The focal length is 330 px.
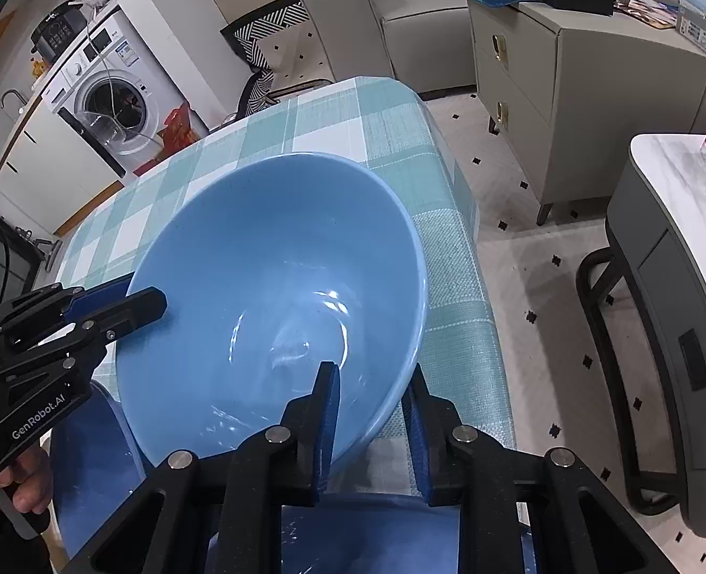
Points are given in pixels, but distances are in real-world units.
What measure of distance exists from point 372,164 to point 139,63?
4.210 feet

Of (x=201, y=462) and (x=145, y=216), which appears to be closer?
(x=201, y=462)

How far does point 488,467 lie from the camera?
6.0 centimetres

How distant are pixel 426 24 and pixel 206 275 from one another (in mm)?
935

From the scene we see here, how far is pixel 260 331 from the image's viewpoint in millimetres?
198

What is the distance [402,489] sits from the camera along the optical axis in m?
0.150

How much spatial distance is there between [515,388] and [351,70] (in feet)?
3.193

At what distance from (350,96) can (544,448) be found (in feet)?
2.067

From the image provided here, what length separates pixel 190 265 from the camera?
0.596 ft

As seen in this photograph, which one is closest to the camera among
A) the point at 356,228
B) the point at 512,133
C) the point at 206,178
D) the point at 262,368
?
the point at 356,228

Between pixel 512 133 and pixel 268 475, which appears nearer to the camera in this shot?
pixel 268 475

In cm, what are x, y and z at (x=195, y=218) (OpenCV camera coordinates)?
(-9.5, -4.1, 17.5)

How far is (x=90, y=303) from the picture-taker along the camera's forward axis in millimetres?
142

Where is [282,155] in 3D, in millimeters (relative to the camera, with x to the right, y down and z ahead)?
(-38, -70, 161)

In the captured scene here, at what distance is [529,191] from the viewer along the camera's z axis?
694 mm

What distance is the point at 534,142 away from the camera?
48.3cm

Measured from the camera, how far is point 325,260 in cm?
18.6

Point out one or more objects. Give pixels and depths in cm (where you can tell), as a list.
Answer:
- washing machine [110,91]
- teal-and-white checked cloth [449,266]: 19.9 cm
- large blue bowl [269,287]: 20.1 cm
